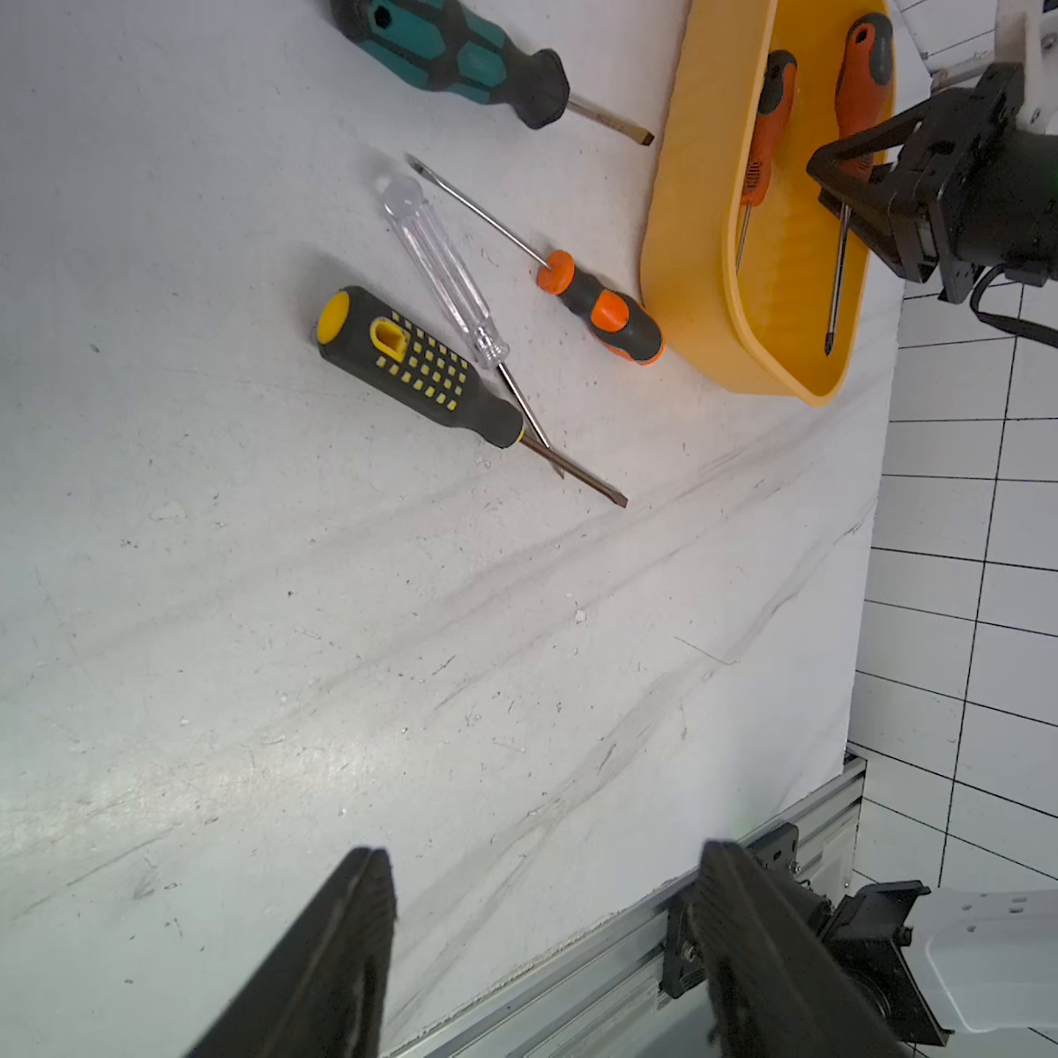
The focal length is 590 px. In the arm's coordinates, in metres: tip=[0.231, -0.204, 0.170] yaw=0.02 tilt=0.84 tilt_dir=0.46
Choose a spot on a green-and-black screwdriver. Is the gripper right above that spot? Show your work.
Green-and-black screwdriver: pixel (444, 49)
Going straight down, the gripper lands at: (211, 642)
Offset right in the picture ≈ 0.080 m
Offset up in the picture ≈ 0.190 m
Picture right, in the arm's axes = (cos(yaw), sin(yaw)) = (cos(0.02), sin(0.02)) = (1.000, 0.020)
Picture up, in the arm's axes = (-sin(yaw), cos(yaw)) = (-0.020, 1.000)
Move = offset right * picture right + offset up * picture up = 0.080 * (1.000, 0.020) + 0.190 * (-0.020, 1.000) = (0.076, 0.192) m
Goal = tip + move = (0.231, -0.204) + (0.076, 0.192) = (0.307, -0.012) m
Distance to move = sqrt(0.076^2 + 0.192^2) = 0.206 m
Lined up (within 0.02 m)? 0.206 >= 0.02, so no
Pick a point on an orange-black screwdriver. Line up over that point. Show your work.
Orange-black screwdriver: pixel (779, 115)
Going straight down, the gripper lands at: (211, 642)
Offset right in the picture ≈ 0.327 m
Offset up in the picture ≈ 0.247 m
Picture right, in the arm's axes = (cos(yaw), sin(yaw)) = (cos(0.02), sin(0.02)) = (1.000, 0.020)
Picture up, in the arm's axes = (-sin(yaw), cos(yaw)) = (-0.020, 1.000)
Move = offset right * picture right + offset up * picture up = 0.327 * (1.000, 0.020) + 0.247 * (-0.020, 1.000) = (0.322, 0.254) m
Goal = tip + move = (0.231, -0.204) + (0.322, 0.254) = (0.553, 0.050) m
Distance to move = sqrt(0.322^2 + 0.254^2) = 0.410 m
Lined up already (within 0.02 m)? 0.410 >= 0.02, so no
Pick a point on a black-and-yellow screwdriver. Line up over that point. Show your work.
Black-and-yellow screwdriver: pixel (374, 343)
Going straight down, the gripper lands at: (211, 642)
Offset right in the picture ≈ 0.049 m
Offset up in the picture ≈ 0.094 m
Picture right, in the arm's axes = (cos(yaw), sin(yaw)) = (cos(0.02), sin(0.02)) = (1.000, 0.020)
Picture up, in the arm's axes = (-sin(yaw), cos(yaw)) = (-0.020, 1.000)
Move = offset right * picture right + offset up * picture up = 0.049 * (1.000, 0.020) + 0.094 * (-0.020, 1.000) = (0.047, 0.095) m
Goal = tip + move = (0.231, -0.204) + (0.047, 0.095) = (0.278, -0.109) m
Distance to move = sqrt(0.047^2 + 0.095^2) = 0.106 m
Lined up already (within 0.02 m)? 0.106 >= 0.02, so no
